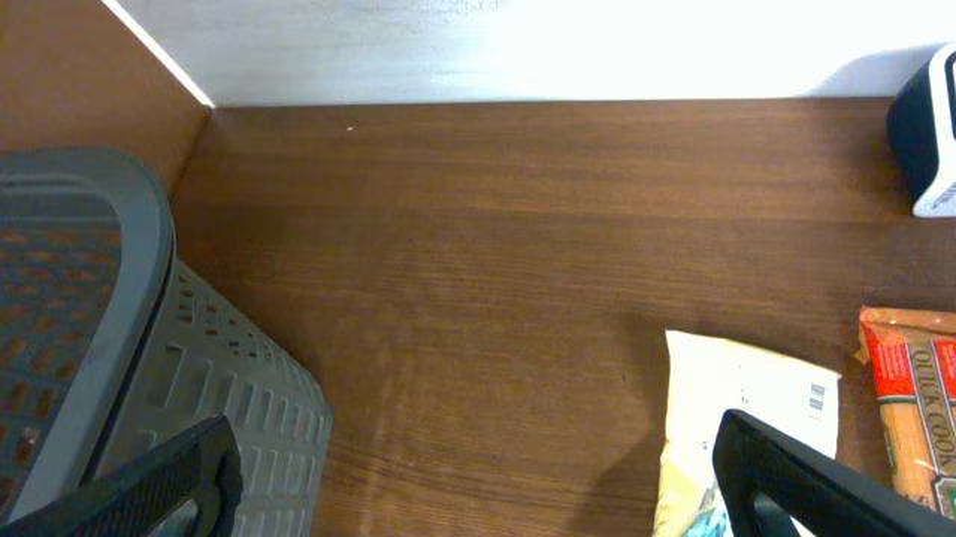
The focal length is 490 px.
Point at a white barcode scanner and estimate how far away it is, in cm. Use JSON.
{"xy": [920, 118], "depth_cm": 40.6}
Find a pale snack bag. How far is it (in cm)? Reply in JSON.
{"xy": [728, 375], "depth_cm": 35.0}
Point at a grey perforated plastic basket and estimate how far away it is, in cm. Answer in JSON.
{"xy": [100, 393], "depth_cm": 15.6}
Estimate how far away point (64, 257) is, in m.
0.290
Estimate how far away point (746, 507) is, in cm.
8.3
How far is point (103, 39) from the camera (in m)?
0.502
